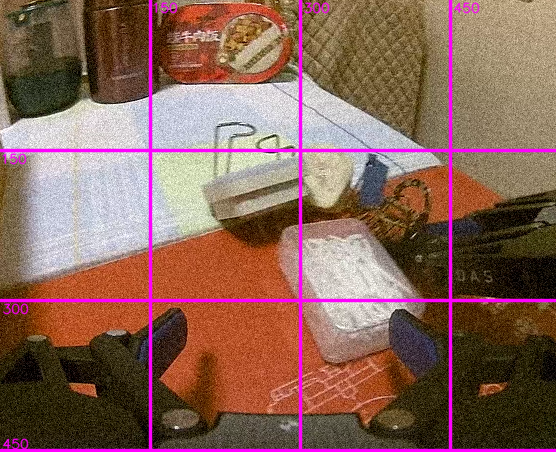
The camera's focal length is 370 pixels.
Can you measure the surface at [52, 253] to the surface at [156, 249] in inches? roughly 3.2 in
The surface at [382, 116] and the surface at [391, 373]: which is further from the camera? the surface at [382, 116]
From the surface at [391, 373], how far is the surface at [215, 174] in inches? roughly 8.9 in
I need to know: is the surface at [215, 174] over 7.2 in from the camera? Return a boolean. true
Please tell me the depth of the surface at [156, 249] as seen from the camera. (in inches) roughly 9.7 in
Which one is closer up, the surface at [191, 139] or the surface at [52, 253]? the surface at [52, 253]
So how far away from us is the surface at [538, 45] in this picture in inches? roughly 22.7 in
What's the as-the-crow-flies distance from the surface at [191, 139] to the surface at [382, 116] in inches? roughly 22.7 in
